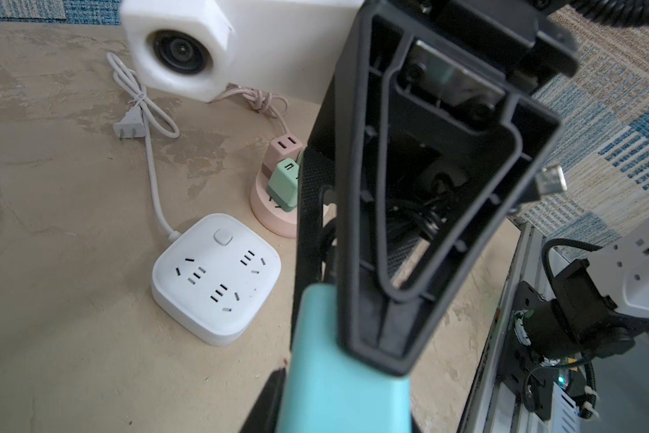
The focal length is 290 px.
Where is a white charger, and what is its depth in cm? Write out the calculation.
Location: (218, 269)
Edges: (172, 243), (258, 309)
Size in pixels = sqrt((258 - 172)**2 + (309 - 243)**2) = 108 px
True size ~ 9.7 cm
Depth = focal length * true size / size in pixels = 290 * 9.7 / 108 = 26.0 cm
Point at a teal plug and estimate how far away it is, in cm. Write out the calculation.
Location: (282, 187)
Edges: (281, 207), (284, 159)
Size in pixels = sqrt((284 - 281)**2 + (207 - 159)**2) = 48 px
True size ~ 5.4 cm
Depth = focal length * true size / size in pixels = 290 * 5.4 / 48 = 32.6 cm
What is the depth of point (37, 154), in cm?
29.7
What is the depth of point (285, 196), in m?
0.34
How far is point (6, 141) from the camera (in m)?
0.29
